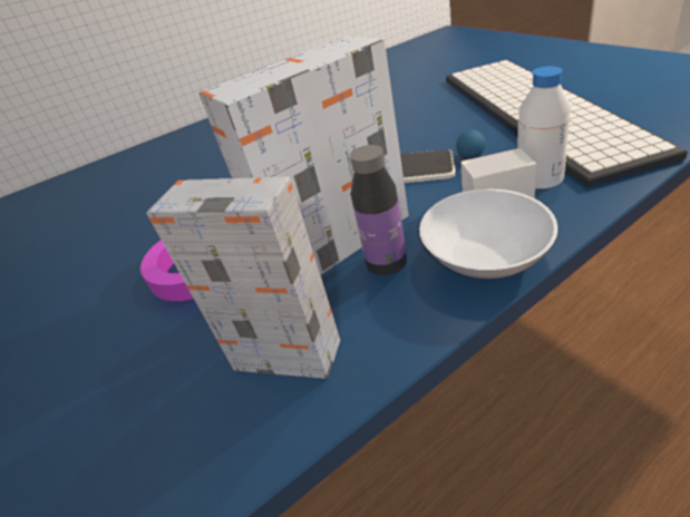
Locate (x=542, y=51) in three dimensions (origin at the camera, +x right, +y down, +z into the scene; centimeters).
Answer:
(40.3, -42.2, 88.1)

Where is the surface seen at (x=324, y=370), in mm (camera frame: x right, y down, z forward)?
(-16, 91, 378)

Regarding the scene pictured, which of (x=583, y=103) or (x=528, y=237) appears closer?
(x=528, y=237)

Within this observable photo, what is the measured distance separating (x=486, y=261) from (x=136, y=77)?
73.2 centimetres

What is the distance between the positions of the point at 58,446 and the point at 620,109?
0.778 meters

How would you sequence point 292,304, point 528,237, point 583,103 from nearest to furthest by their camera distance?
point 292,304 → point 528,237 → point 583,103

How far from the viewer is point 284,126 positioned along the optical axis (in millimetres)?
386

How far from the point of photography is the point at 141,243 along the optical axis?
0.608 metres

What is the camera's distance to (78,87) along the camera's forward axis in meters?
0.797

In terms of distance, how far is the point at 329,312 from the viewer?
0.385 m

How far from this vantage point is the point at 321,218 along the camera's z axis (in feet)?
1.493

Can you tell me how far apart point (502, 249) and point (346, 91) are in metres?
0.220

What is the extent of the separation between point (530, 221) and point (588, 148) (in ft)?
0.575

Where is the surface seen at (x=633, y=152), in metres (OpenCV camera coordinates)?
(0.347, -0.128, 0.518)

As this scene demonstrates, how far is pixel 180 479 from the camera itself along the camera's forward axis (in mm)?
346

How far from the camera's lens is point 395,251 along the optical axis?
0.450m

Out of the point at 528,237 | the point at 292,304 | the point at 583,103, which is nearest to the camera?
the point at 292,304

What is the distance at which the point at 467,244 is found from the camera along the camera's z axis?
1.547 feet

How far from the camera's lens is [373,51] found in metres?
0.409

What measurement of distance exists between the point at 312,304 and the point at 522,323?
42.72 inches

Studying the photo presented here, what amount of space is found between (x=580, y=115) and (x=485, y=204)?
264 mm
